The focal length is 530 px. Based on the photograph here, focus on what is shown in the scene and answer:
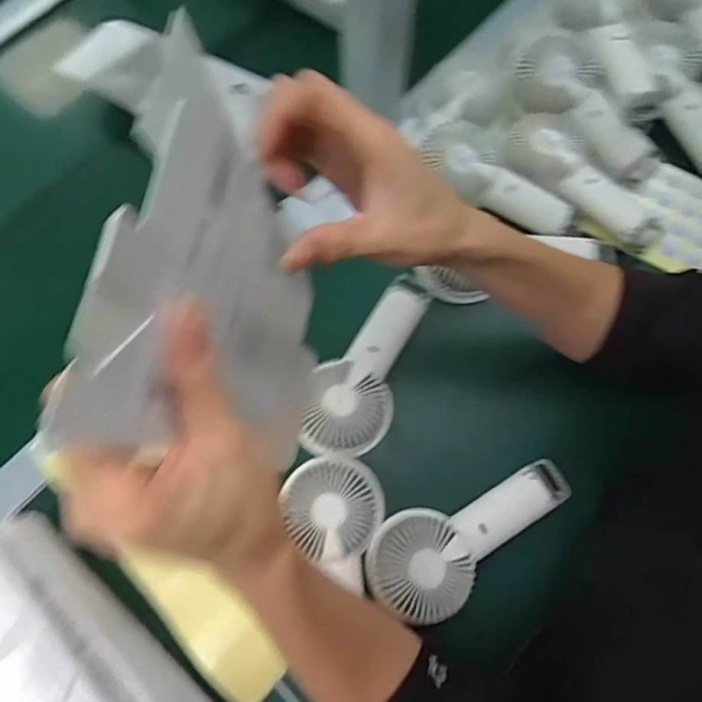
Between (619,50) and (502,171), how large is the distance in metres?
0.169

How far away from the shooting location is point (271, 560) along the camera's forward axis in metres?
0.252

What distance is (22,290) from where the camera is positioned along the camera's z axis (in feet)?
1.968

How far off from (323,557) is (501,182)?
377mm

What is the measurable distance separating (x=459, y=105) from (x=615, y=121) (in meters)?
0.154

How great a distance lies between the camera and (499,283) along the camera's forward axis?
1.169 ft

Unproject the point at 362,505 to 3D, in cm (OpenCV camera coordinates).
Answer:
(1.0, 12.7, 43.5)

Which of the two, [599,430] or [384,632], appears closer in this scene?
[384,632]

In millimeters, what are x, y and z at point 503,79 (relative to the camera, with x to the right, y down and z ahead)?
(151, -269, 526)

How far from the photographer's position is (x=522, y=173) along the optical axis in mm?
519

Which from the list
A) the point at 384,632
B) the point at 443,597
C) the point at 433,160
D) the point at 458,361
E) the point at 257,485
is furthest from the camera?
the point at 458,361

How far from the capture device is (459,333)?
550 mm

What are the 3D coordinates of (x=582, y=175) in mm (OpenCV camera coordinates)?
(227, -172, 521)

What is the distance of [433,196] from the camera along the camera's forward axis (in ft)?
0.991

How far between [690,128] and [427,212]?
413mm

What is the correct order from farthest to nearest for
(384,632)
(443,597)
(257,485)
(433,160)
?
(433,160) > (443,597) > (384,632) > (257,485)

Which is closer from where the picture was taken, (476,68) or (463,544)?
(463,544)

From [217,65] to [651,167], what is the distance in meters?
0.451

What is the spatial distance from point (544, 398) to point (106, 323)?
0.458 m

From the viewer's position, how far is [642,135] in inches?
20.77

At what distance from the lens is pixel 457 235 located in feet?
1.009

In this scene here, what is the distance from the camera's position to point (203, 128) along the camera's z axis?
0.197 metres

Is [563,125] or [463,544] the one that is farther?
[563,125]
